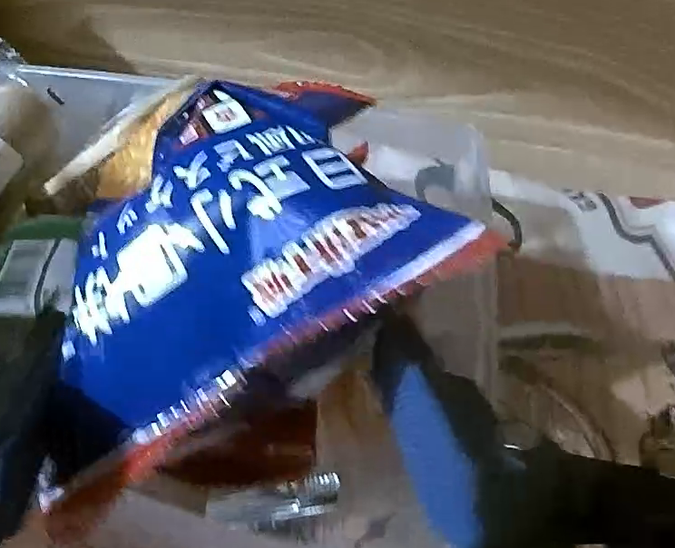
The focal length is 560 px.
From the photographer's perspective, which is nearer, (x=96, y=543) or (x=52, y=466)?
(x=52, y=466)

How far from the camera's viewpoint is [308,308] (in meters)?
0.082

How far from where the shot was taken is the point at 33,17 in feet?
0.913

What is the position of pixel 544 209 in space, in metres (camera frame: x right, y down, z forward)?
(0.113, -0.031, 0.287)

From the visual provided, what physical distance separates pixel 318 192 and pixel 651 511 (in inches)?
2.97

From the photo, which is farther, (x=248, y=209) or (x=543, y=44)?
(x=543, y=44)

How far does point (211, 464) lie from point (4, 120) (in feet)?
0.467

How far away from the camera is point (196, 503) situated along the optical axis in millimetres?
105

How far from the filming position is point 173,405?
82 mm

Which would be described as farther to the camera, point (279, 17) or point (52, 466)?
point (279, 17)

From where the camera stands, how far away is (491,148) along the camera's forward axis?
29.4 centimetres

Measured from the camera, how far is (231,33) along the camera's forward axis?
271 millimetres

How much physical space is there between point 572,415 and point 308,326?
16.2cm

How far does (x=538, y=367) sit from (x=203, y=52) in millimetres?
232

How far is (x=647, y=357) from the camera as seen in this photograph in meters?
0.223

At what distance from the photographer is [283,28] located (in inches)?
10.43

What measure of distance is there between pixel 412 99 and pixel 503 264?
98 millimetres

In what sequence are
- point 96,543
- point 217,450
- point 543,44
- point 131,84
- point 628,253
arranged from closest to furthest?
point 217,450 → point 96,543 → point 131,84 → point 543,44 → point 628,253

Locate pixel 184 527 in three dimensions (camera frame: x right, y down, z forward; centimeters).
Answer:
(-2.8, 5.2, 10.1)

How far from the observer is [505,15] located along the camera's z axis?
0.239 metres

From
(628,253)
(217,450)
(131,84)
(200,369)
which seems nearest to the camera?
(200,369)

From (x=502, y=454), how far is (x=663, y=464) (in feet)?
0.508

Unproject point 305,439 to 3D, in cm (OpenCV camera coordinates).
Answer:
(-0.6, 3.4, 11.2)
